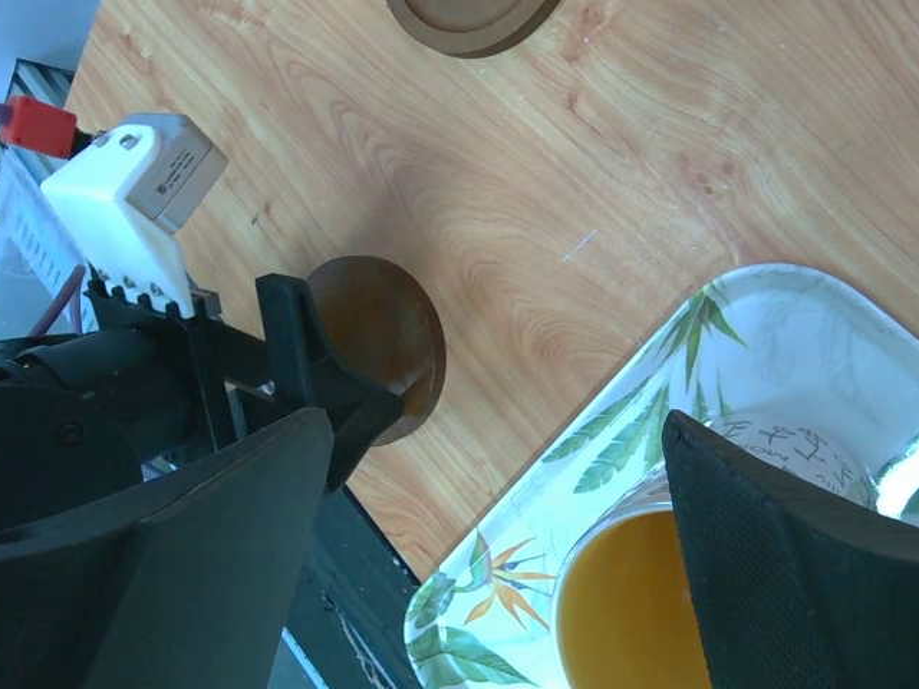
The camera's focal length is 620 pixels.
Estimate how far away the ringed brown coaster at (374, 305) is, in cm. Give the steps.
Real size ≈ 10.2 cm
Edges: (351, 256), (425, 419)
Size in pixels = √((425 - 351)² + (419 - 256)²) = 179 px
Depth = focal length · real size / size in pixels = 620 · 10.2 / 179 = 35.3 cm
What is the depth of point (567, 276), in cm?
29.7
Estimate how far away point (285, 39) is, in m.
0.36
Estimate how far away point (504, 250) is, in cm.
31.2
